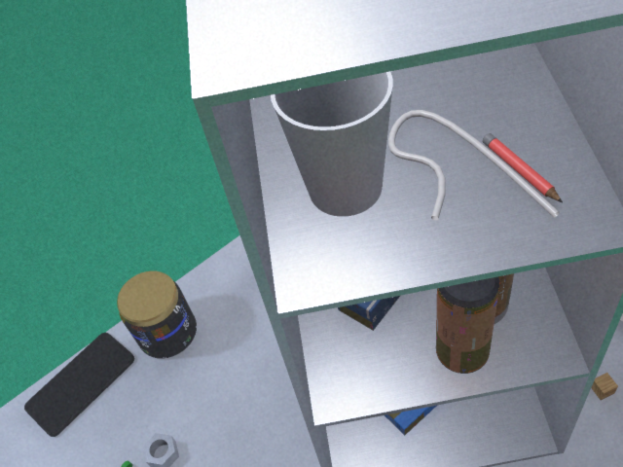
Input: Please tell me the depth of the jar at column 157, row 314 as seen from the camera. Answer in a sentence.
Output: The jar at column 157, row 314 sits 94.1 cm from the camera.
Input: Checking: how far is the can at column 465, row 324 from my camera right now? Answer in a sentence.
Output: Along the camera's viewing axis, the can at column 465, row 324 is 62.9 cm out.
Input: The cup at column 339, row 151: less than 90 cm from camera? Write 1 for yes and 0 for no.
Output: 1
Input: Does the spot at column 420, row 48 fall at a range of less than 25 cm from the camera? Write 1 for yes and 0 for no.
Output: 0
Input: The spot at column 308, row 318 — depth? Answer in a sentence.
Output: From where the picture was taken, the spot at column 308, row 318 is about 77.1 cm away.
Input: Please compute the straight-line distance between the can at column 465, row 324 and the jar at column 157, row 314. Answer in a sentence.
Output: In the real scene, the can at column 465, row 324 and the jar at column 157, row 314 are separated by 46.1 cm, point to point.
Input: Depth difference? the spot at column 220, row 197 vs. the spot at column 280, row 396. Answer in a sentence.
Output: Seen from the camera, the spot at column 220, row 197 lies further off than the spot at column 280, row 396 by about 117.1 cm.
